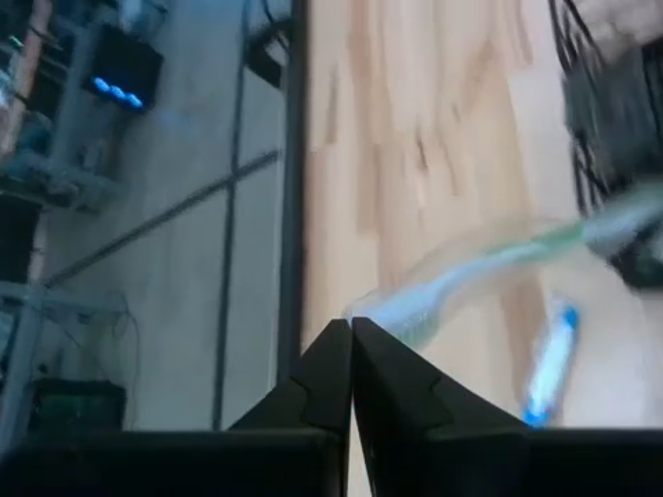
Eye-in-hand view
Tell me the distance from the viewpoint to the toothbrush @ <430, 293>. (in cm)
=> 35.6
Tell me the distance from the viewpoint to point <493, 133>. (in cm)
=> 35.3
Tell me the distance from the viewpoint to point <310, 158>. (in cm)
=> 50.6
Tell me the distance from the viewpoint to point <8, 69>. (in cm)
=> 316.6
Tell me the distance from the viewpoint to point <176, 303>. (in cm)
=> 246.9
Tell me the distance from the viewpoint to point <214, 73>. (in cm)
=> 283.8
